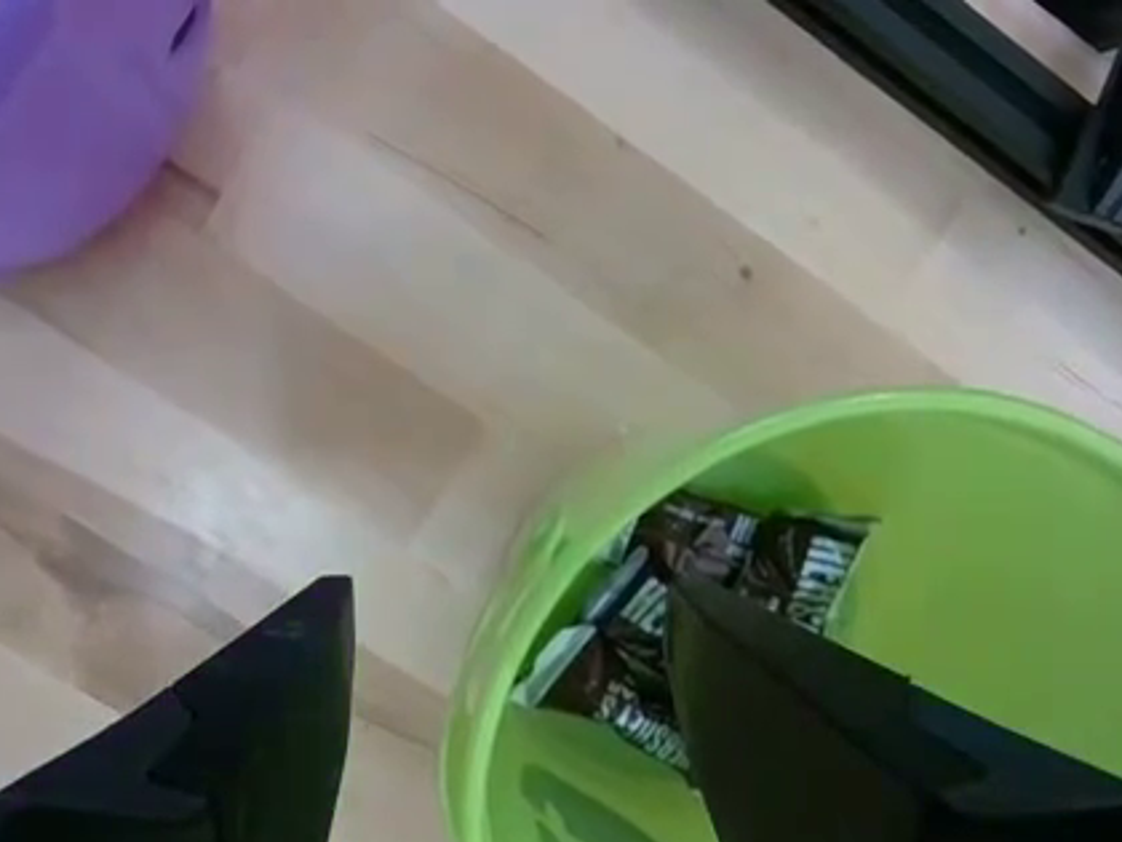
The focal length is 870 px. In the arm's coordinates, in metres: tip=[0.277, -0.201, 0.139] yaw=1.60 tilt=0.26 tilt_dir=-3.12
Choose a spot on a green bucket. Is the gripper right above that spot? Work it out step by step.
Green bucket: pixel (1056, 597)
Going straight down, the gripper lands at: (513, 566)
Error right in the image ~ 0.119 m
Error up in the image ~ -0.014 m
Image right, in the arm's axes = (cos(yaw), sin(yaw)) = (cos(1.60), sin(1.60)) = (-0.029, 1.000)
Image up, in the arm's axes = (-sin(yaw), cos(yaw)) = (-1.000, -0.029)
Move = error right * image right + error up * image up = 0.119 * (-0.029, 1.000) + (-0.014) * (-1.000, -0.029) = (0.011, 0.119) m
New position = tip + move = (0.277, -0.201) + (0.011, 0.119) = (0.288, -0.082) m
Length of the move = sqrt(0.011**2 + 0.119**2) = 0.120 m
Lined up (within 0.02 m)? 0.120 >= 0.02, so no
